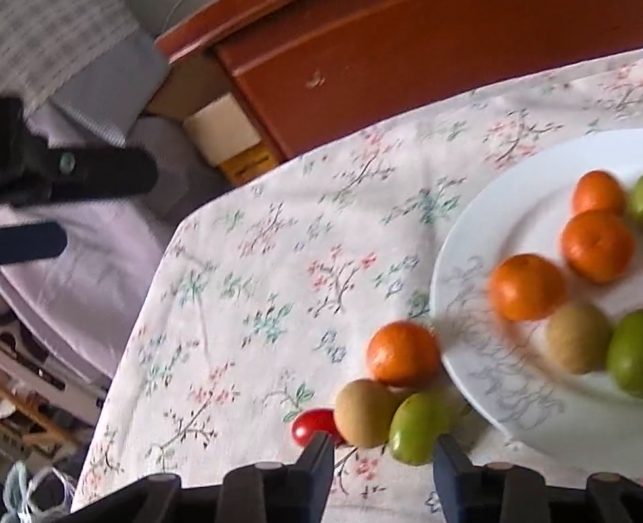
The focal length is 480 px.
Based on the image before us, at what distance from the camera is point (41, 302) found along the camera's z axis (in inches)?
23.90

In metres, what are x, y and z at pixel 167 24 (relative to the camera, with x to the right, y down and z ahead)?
(-0.278, -0.423, 0.767)

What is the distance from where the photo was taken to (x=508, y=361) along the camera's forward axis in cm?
19.2

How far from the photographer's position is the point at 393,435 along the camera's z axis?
18.9 centimetres

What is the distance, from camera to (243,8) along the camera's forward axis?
32.5 centimetres

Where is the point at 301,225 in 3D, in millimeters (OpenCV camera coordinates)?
(-15, -28, 374)

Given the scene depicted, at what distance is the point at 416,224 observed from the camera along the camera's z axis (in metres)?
0.300

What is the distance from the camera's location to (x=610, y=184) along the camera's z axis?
20.4 centimetres

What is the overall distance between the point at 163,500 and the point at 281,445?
6.70 inches

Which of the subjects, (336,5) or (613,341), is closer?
(613,341)

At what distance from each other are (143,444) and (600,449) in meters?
0.272

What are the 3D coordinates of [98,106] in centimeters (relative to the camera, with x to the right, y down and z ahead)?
(-27.1, -19.3, 53.2)

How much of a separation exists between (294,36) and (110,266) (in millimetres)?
406

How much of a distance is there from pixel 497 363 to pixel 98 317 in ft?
1.925

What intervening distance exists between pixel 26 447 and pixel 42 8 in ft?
3.218

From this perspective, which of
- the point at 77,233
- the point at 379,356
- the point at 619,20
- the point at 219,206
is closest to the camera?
the point at 379,356

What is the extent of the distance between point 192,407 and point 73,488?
1.496 feet

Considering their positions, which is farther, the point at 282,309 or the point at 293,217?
the point at 293,217

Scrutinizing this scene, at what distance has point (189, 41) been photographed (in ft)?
1.156

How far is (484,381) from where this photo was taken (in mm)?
188

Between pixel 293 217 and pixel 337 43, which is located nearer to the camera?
pixel 337 43

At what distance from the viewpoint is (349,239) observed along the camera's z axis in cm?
33.1

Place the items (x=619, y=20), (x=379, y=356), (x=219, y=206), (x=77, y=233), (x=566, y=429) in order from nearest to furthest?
(x=566, y=429) → (x=379, y=356) → (x=619, y=20) → (x=219, y=206) → (x=77, y=233)
